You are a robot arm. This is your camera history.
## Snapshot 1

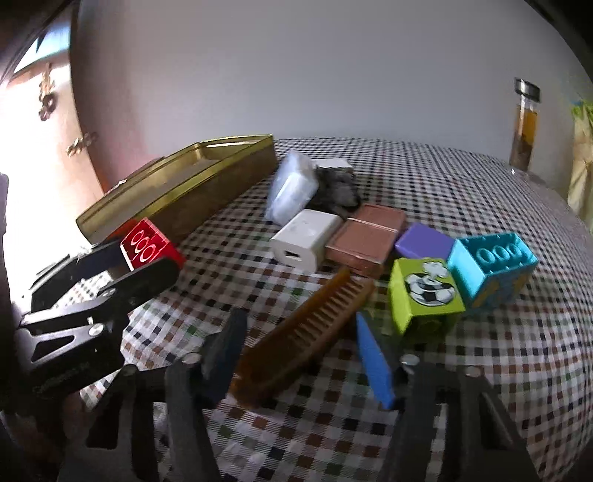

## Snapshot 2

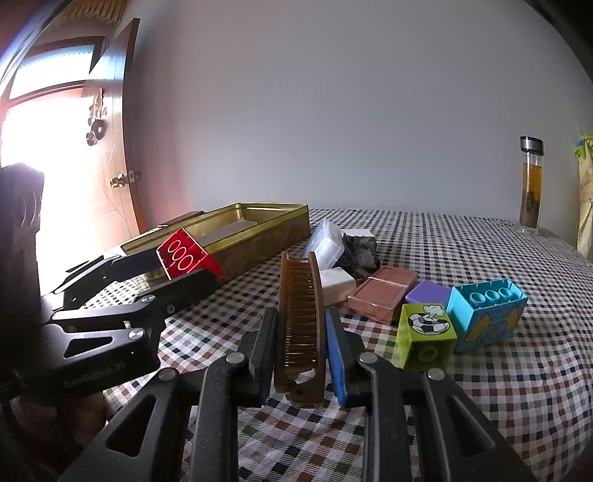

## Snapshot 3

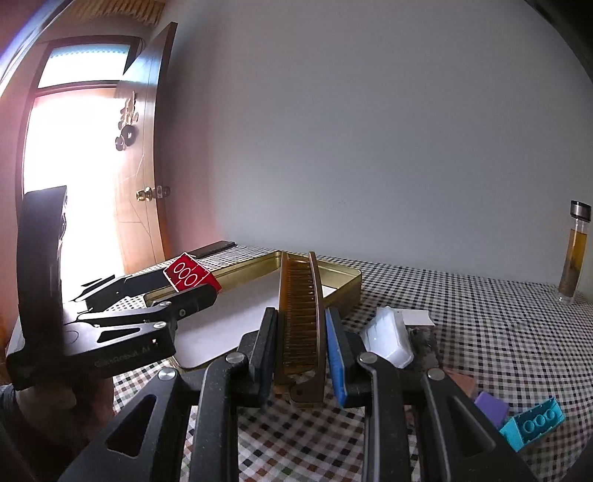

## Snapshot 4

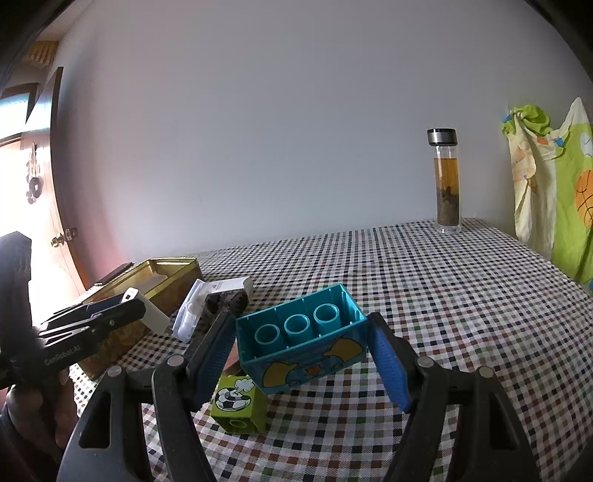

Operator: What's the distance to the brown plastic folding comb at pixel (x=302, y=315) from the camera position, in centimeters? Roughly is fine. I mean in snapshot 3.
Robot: 11 centimetres.
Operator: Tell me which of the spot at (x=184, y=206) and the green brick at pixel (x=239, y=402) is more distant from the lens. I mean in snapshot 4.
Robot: The spot at (x=184, y=206) is the farther one.
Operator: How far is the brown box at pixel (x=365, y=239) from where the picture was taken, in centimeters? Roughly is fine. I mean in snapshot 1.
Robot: Its depth is about 15 centimetres.
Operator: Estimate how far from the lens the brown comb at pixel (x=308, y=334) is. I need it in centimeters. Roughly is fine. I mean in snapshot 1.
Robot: It's about 11 centimetres away.
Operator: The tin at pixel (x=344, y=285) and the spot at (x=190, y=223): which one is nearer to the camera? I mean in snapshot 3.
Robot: The tin at pixel (x=344, y=285), it seems.
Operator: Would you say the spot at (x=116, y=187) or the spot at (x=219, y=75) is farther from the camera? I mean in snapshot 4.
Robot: Farther: the spot at (x=116, y=187)
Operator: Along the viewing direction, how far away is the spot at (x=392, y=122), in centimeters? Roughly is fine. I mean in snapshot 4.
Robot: Looks like 41 centimetres.
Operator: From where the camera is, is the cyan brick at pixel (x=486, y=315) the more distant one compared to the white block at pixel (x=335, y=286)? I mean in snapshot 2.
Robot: No
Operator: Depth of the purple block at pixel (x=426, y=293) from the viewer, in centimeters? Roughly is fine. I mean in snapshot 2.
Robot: Close to 17 centimetres.
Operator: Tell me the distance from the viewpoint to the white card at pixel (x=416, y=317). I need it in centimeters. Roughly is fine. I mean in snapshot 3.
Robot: Looks like 25 centimetres.
